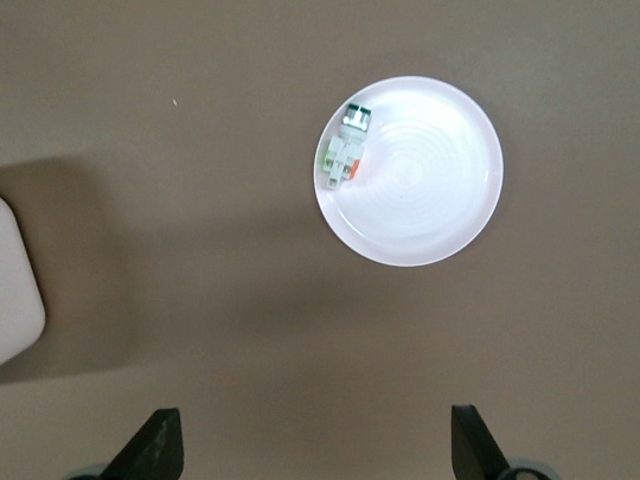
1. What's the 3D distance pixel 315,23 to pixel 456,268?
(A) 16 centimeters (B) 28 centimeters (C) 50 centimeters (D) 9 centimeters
(B)
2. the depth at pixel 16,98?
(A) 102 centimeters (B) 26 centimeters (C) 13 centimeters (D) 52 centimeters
(D)
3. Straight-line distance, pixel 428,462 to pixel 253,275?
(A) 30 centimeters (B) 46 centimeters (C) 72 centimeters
(A)
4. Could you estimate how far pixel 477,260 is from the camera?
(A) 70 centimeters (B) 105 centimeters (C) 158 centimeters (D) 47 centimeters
(D)
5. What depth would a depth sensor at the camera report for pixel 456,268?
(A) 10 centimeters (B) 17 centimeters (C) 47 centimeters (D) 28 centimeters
(C)
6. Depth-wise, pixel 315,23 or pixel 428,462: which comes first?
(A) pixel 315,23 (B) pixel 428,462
(A)
